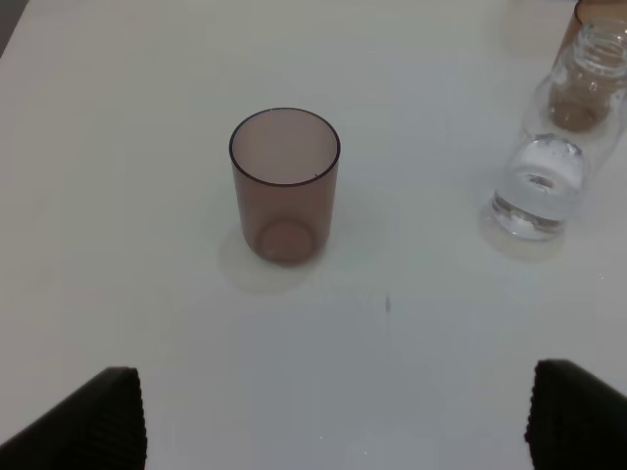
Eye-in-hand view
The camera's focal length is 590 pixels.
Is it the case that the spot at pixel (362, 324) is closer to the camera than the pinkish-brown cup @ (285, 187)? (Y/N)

N

